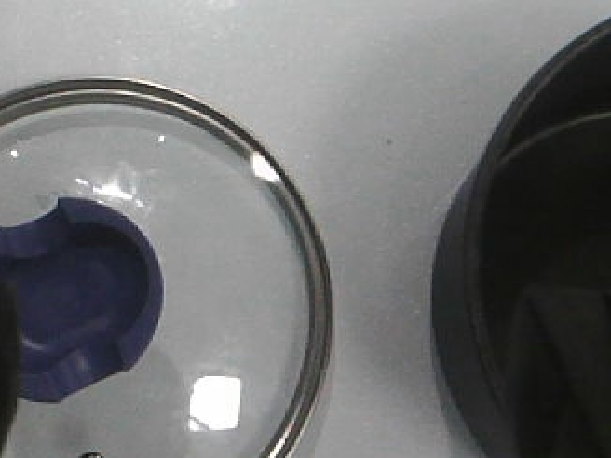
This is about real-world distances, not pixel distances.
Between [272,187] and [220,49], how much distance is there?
2.35 inches

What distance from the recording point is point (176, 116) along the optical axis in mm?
344

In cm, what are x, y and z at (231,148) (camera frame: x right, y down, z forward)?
(-2.8, -3.0, 34.2)

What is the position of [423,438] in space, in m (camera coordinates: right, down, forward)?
(0.041, 0.072, 0.329)

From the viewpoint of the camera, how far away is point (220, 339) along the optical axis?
0.332 metres

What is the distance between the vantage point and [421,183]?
1.133 ft

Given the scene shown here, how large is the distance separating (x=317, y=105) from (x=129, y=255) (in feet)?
0.348

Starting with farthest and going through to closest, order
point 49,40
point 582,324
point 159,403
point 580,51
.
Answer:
point 49,40, point 159,403, point 580,51, point 582,324

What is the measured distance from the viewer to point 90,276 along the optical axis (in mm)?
284

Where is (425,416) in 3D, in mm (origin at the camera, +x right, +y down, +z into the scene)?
(41, 64, 330)

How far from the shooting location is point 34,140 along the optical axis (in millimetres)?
342

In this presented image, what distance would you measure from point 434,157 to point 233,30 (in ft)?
0.303

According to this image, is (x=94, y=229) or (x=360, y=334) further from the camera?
(x=360, y=334)

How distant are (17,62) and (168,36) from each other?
60 millimetres

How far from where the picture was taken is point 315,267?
33.0 cm

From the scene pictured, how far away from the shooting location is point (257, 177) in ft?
1.125

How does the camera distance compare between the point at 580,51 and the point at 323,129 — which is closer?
the point at 580,51

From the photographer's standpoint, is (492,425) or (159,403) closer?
(492,425)

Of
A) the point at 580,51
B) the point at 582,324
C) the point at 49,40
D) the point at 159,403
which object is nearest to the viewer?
the point at 582,324

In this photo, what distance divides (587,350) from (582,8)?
0.953 ft

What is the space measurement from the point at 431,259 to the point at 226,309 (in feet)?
0.253

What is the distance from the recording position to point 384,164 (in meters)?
0.346

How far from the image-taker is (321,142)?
1.137ft
